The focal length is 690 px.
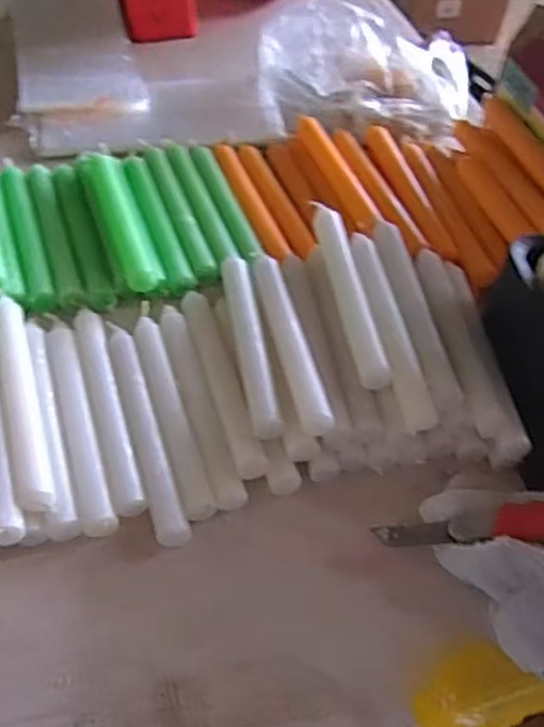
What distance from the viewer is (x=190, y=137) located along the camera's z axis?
0.796 meters

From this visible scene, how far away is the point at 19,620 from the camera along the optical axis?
41.4cm

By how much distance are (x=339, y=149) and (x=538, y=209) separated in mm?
218

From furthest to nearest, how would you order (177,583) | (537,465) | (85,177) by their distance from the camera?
1. (85,177)
2. (537,465)
3. (177,583)

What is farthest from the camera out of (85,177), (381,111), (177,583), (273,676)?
(381,111)

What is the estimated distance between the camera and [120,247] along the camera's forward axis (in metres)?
0.632

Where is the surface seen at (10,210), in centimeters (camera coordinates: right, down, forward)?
(-23.7, -13.3, 67.1)

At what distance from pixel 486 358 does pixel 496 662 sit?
0.733 ft

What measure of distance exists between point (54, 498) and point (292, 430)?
165mm

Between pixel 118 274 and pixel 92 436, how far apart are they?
17.1cm

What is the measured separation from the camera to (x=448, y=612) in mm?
417

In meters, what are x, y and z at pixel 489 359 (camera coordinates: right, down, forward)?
(0.164, -0.001, 0.524)

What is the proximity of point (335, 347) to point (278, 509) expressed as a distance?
13.7cm

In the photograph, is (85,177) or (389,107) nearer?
(85,177)

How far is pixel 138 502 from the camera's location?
1.511 ft

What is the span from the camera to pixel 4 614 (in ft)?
1.367

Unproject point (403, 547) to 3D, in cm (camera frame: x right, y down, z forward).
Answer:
(8.7, 12.1, 44.0)

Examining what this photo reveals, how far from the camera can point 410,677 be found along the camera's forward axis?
1.284ft

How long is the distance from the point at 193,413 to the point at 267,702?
0.710 ft

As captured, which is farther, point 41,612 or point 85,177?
point 85,177

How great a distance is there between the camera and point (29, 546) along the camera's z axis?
1.452 ft

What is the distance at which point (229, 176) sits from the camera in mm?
730
